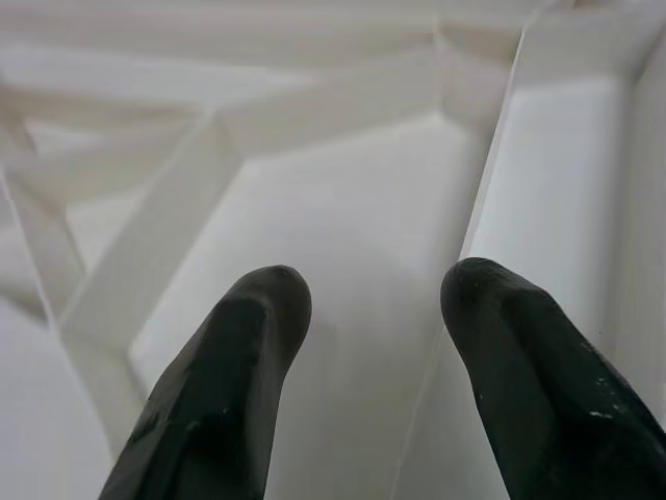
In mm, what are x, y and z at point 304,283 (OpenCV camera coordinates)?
(-8, 8, 102)

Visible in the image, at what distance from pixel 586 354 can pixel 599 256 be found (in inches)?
3.26

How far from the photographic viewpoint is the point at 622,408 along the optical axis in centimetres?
5.8

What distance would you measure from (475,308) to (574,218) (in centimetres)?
7.9

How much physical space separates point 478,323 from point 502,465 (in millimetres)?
25

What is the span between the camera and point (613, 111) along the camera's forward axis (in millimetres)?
159

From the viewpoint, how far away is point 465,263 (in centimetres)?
9.6

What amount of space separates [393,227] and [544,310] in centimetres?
8.7

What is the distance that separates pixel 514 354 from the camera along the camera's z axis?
0.220 ft

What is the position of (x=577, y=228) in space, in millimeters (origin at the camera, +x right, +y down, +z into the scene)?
(78, -7, 137)

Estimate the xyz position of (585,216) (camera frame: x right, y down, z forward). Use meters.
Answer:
(0.082, -0.012, 0.139)

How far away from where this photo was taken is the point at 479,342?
0.083 metres

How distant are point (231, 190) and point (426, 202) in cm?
8.4

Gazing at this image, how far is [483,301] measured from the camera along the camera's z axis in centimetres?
8.1

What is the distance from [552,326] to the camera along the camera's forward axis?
0.217 ft

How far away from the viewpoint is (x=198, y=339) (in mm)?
76

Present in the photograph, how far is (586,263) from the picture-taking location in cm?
13.0
